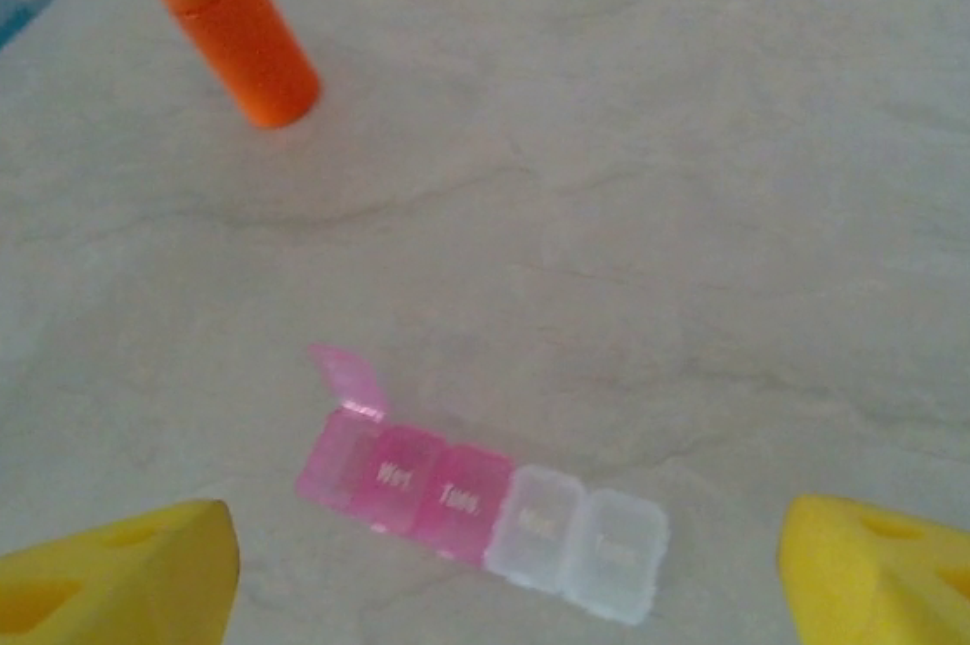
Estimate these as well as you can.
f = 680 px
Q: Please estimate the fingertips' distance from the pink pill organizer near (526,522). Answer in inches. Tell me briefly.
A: Roughly 6.3 in.
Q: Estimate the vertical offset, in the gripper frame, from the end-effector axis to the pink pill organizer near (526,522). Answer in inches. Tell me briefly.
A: Move the gripper 4.5 in down.
